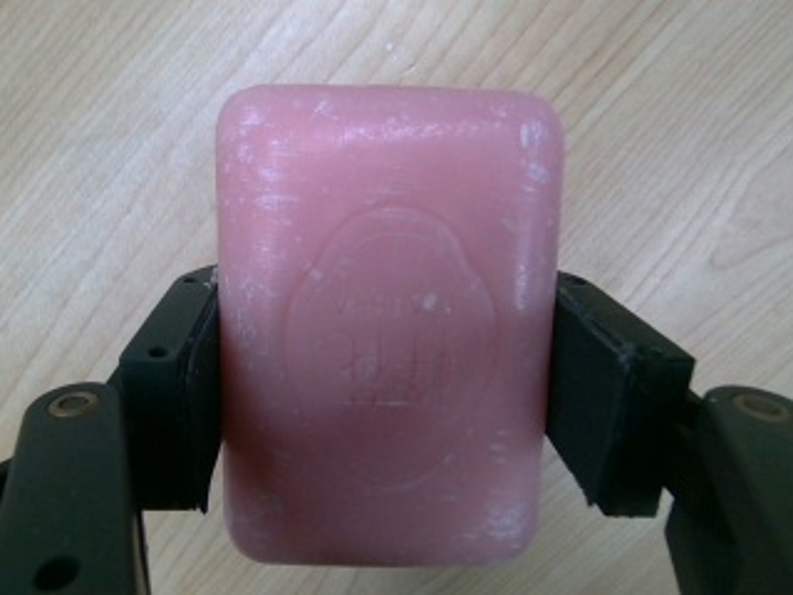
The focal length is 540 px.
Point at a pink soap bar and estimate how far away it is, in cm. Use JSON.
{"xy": [390, 184], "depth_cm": 7.4}
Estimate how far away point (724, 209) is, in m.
0.140
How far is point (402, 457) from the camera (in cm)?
8.0
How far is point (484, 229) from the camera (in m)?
0.074
